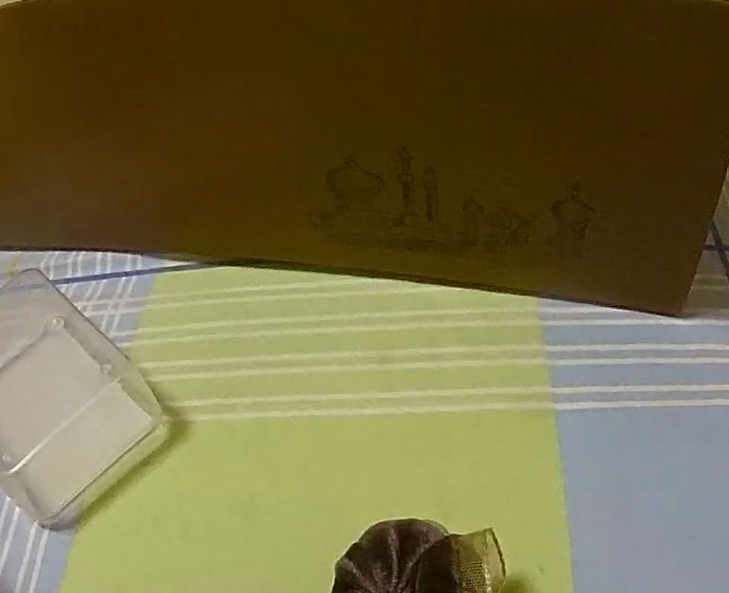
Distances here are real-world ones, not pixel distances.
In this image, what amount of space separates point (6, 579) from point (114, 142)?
15.2 centimetres

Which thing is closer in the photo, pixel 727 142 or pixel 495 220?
pixel 727 142

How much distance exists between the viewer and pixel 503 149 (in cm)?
20.5

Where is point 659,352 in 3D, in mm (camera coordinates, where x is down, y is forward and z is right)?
(16, 223, 98)

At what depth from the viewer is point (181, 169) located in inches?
9.64

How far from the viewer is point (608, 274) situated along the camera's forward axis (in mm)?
228

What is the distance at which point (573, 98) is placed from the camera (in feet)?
0.61

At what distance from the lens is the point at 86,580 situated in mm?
187

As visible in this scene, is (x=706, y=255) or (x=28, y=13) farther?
(x=706, y=255)

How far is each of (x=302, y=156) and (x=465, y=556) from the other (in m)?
0.14

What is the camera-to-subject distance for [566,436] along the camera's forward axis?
203 mm

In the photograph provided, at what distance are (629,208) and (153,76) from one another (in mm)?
154

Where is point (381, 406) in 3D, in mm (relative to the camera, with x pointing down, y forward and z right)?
(34, 219, 5)

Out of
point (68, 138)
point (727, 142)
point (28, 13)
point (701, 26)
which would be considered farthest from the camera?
point (68, 138)

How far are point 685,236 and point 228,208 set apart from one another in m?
0.15

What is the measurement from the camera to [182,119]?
0.747ft

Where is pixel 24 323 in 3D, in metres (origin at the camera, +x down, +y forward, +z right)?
(0.006, 0.270, -0.139)

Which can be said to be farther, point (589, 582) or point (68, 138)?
point (68, 138)

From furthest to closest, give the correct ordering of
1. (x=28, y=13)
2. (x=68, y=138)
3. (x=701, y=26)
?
(x=68, y=138) → (x=28, y=13) → (x=701, y=26)

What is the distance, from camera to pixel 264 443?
0.21 meters

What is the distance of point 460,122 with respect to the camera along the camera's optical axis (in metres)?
0.20

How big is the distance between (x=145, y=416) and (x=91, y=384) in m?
0.03

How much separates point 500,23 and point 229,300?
0.462ft
